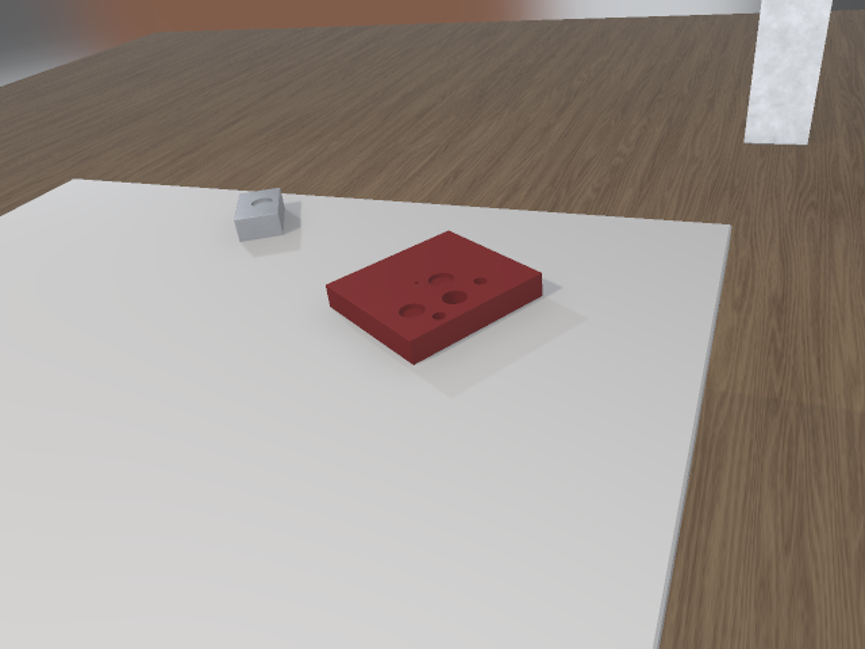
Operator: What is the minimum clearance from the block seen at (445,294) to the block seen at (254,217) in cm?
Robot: 18
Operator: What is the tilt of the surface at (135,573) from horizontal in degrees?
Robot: 0
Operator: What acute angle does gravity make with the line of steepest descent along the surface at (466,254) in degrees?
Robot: 90
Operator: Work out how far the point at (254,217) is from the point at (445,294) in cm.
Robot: 30
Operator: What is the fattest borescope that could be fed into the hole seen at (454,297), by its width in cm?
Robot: 2
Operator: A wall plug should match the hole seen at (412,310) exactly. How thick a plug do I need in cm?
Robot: 2
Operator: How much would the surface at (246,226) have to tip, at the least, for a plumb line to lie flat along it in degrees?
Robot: 1
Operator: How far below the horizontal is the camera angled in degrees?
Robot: 33
